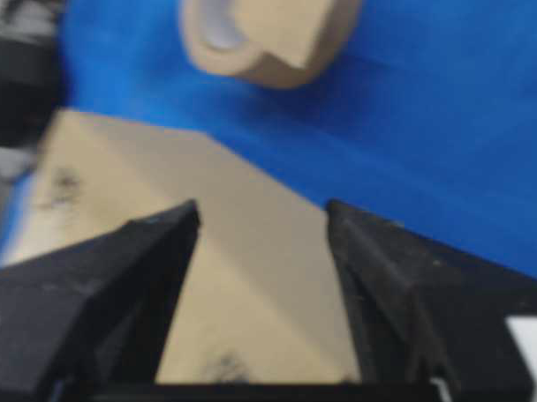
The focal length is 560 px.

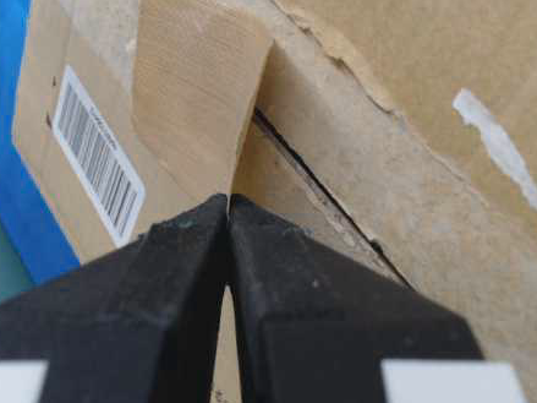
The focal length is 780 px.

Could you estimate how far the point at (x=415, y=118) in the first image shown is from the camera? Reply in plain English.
As far as I can tell, the point at (x=415, y=118) in the first image shown is 26.8 cm from the camera.
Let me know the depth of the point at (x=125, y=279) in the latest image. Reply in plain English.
From where the picture was taken, the point at (x=125, y=279) in the latest image is about 9.0 cm away.
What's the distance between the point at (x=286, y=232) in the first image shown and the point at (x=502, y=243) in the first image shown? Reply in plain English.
Measured in 3D, the distance from the point at (x=286, y=232) in the first image shown to the point at (x=502, y=243) in the first image shown is 9.1 cm.
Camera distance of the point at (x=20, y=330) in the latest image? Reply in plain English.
The depth of the point at (x=20, y=330) in the latest image is 7.1 cm.
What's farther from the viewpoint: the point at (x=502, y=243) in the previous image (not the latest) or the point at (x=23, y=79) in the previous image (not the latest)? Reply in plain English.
Of the two, the point at (x=502, y=243) in the previous image (not the latest) and the point at (x=23, y=79) in the previous image (not the latest), the farther is the point at (x=23, y=79) in the previous image (not the latest).
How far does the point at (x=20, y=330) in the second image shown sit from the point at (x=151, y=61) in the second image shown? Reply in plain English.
A string stretched from the point at (x=151, y=61) in the second image shown to the point at (x=20, y=330) in the second image shown would measure 13.7 cm.
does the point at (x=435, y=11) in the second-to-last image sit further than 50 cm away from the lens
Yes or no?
No
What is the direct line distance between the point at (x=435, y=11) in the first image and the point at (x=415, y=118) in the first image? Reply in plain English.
The distance of the point at (x=435, y=11) in the first image from the point at (x=415, y=118) in the first image is about 5.1 cm.
